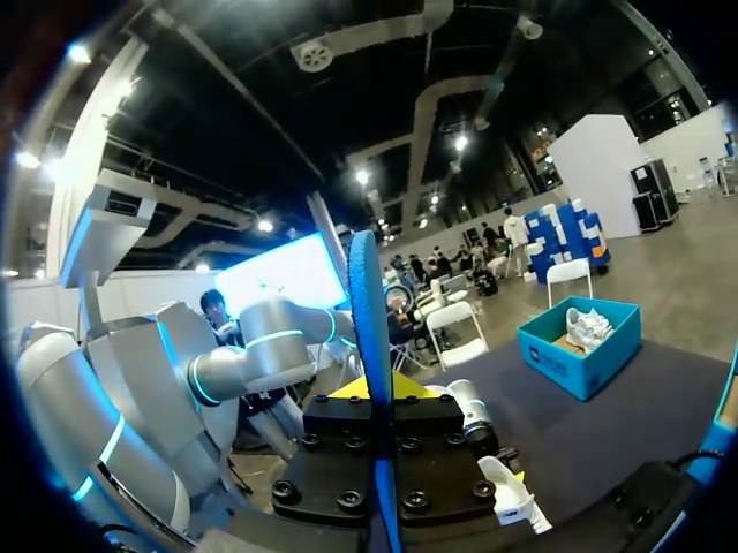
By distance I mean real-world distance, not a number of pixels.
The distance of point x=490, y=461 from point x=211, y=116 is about thirteen feet.
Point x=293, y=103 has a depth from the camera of nine feet.
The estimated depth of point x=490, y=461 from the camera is one foot.
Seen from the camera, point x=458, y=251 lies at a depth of twenty feet.
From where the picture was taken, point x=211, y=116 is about seven feet away.
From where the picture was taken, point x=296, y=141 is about eleven feet away.
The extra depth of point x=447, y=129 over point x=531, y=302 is four feet.
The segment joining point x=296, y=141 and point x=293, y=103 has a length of three feet.
